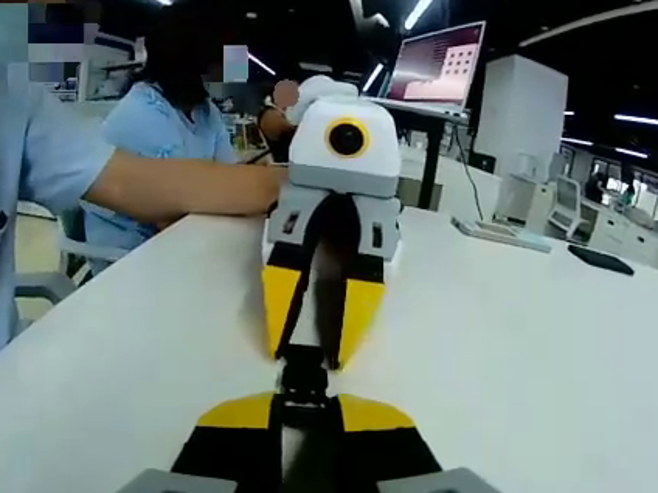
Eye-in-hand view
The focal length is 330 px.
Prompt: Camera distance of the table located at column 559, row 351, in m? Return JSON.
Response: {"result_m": 0.188}

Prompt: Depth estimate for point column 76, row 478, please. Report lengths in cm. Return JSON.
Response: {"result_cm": 6.7}

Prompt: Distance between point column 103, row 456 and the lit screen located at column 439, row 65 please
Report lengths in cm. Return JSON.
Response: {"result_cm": 87.7}

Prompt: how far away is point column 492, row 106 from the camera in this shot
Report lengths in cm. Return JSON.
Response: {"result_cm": 438.8}

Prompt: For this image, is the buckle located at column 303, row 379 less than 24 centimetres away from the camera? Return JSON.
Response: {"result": true}

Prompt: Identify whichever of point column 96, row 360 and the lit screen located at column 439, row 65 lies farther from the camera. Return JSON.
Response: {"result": "lit screen located at column 439, row 65"}

